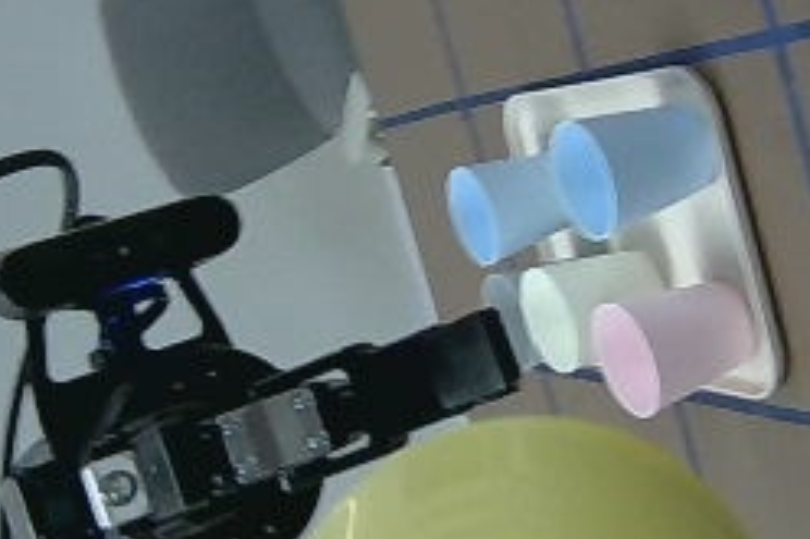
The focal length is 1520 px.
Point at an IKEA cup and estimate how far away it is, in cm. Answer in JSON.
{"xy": [635, 161], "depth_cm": 92.0}
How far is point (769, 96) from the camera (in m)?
0.88
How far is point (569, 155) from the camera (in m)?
0.97
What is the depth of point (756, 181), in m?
0.92
